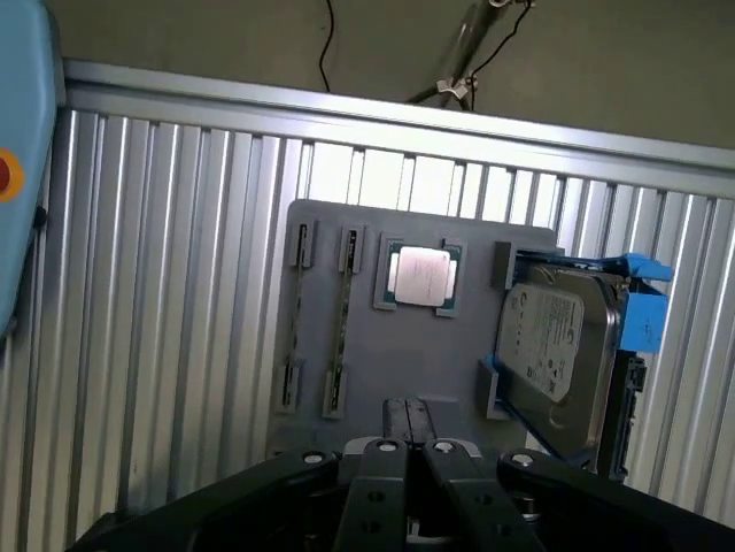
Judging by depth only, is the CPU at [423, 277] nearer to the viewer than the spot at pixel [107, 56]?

yes

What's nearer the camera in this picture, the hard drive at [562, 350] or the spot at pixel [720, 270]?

the hard drive at [562, 350]

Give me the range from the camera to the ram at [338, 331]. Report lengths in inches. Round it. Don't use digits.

fourteen inches

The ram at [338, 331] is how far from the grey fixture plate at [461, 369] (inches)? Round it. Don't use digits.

four inches

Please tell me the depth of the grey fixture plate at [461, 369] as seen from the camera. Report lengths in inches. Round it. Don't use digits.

fourteen inches

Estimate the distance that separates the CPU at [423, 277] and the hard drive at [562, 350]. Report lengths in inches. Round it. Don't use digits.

five inches

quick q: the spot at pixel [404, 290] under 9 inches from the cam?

no

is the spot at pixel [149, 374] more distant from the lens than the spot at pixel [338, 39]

no

